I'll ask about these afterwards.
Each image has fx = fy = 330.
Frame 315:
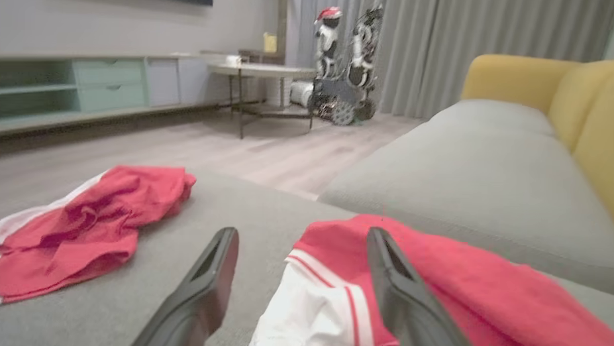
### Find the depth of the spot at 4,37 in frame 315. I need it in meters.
1.77

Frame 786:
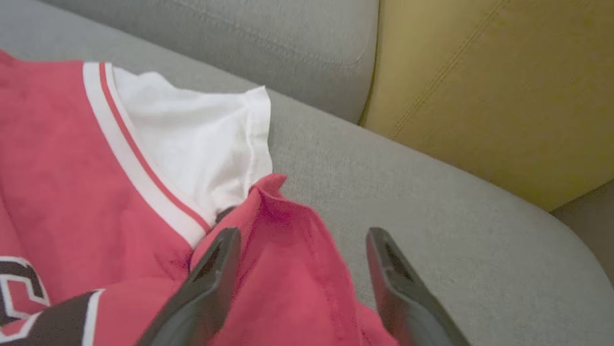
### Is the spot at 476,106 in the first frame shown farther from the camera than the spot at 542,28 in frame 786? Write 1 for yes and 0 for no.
1

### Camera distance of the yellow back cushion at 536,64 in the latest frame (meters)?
0.32

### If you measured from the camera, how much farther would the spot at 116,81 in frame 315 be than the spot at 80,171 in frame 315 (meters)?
0.50

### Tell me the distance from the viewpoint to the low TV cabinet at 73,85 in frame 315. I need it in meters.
1.83

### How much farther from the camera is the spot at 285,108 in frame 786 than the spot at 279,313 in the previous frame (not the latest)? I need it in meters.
0.05

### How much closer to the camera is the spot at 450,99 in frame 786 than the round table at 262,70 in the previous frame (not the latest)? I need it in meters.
1.78

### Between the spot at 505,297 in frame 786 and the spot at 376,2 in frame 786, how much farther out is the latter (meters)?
0.33

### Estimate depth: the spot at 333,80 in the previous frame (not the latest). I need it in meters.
3.13

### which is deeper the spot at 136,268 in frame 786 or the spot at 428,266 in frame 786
spot at 428,266 in frame 786

